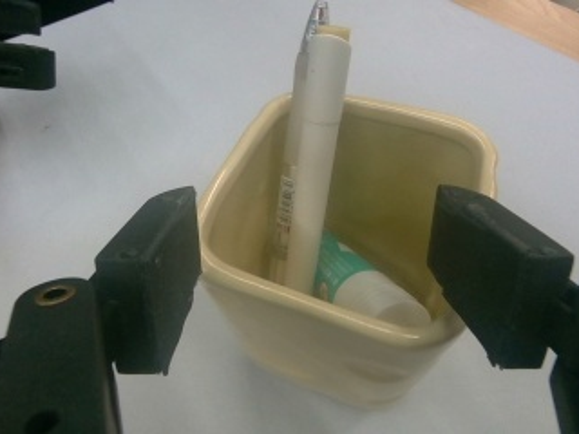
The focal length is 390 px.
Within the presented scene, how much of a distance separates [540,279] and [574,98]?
0.938 feet

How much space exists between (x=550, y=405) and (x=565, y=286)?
0.146 m

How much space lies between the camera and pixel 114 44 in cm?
35.7

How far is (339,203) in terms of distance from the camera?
183 millimetres

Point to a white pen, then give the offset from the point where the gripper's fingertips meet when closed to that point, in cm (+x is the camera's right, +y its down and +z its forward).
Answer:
(312, 163), offset (0.0, -2.8, 3.1)

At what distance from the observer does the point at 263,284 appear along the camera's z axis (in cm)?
10.4

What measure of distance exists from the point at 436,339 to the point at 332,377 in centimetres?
5.8

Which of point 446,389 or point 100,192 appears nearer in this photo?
point 446,389

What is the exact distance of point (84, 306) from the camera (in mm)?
65

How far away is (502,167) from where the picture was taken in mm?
256

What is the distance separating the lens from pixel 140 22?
0.375 meters

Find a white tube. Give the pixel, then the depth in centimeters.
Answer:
(362, 286), 14.1 centimeters

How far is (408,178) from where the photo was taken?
6.06 inches

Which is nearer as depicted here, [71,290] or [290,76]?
[71,290]

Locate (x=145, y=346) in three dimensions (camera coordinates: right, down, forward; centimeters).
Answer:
(-2.6, 2.4, 7.2)

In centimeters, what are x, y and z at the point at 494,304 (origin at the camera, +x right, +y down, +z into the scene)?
(4.1, 1.8, 7.9)

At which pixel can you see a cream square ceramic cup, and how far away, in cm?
(357, 263), 15.4 cm

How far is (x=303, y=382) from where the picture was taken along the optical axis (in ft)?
0.571

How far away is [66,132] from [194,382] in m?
0.217

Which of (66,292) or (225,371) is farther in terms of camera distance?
(225,371)
